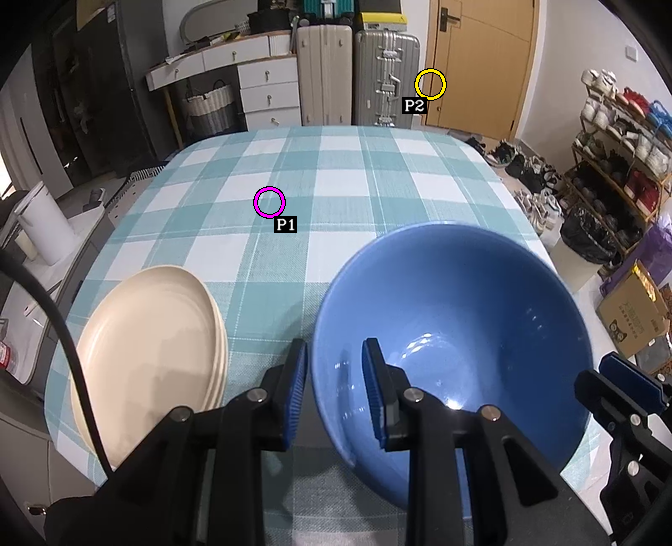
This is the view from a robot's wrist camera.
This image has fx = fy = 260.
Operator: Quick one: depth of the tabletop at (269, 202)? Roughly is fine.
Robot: about 0.33 m
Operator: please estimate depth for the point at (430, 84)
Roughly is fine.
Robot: about 1.40 m
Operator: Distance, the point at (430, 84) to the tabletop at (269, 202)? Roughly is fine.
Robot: about 1.88 m
